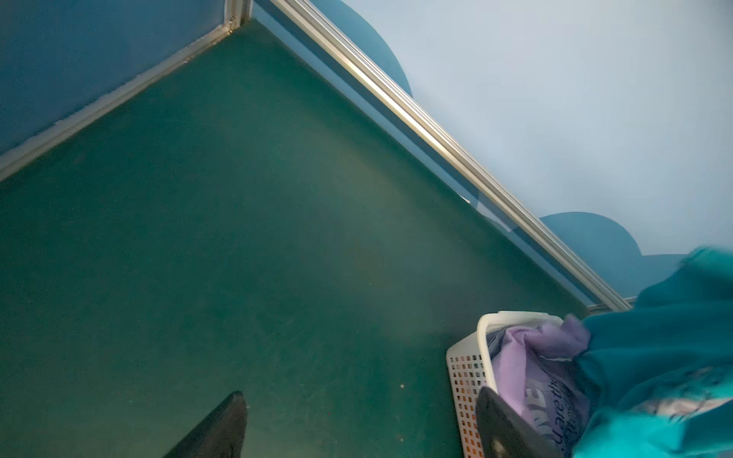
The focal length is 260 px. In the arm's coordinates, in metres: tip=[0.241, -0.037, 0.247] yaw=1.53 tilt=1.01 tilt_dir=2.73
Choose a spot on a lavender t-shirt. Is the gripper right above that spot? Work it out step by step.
Lavender t-shirt: pixel (523, 357)
Where the gripper would land: (253, 370)
Error right in the picture ≈ 0.328 m
Error up in the picture ≈ 0.011 m
Picture right, in the arm's axes = (cos(yaw), sin(yaw)) = (cos(1.53), sin(1.53)) = (0.041, 0.999)
Picture up, in the arm's axes = (-sin(yaw), cos(yaw)) = (-0.999, 0.041)
Move = error right * picture right + error up * picture up = 0.328 * (0.041, 0.999) + 0.011 * (-0.999, 0.041) = (0.002, 0.328) m
Goal = tip + move = (0.241, -0.037) + (0.002, 0.328) = (0.243, 0.291) m
Distance to move = sqrt(0.002^2 + 0.328^2) = 0.328 m
Lined up (within 0.02 m)? 0.328 >= 0.02, so no
